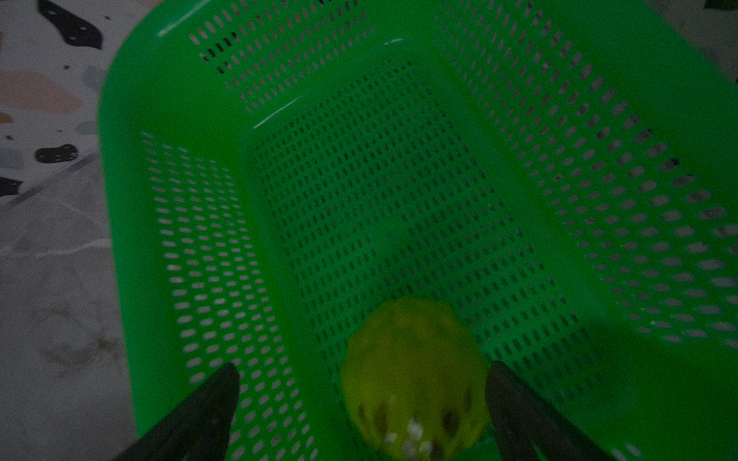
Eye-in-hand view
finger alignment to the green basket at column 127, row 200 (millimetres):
left: 130; up: 35
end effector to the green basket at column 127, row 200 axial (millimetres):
76
